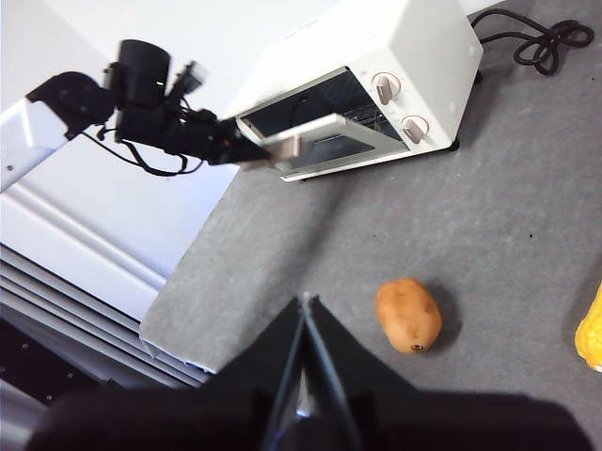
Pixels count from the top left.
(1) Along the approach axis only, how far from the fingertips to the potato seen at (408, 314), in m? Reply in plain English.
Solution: The fingertips would draw even with the potato seen at (408, 314) after a forward move of 0.252m.
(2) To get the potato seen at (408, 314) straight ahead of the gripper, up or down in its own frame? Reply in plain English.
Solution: To aim directly at the potato seen at (408, 314), the end effector must shift, in its own frame, down.
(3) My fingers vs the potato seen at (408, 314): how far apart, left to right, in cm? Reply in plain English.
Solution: The left-right offset of the potato seen at (408, 314) with respect to the end effector is 10.2cm to the right.
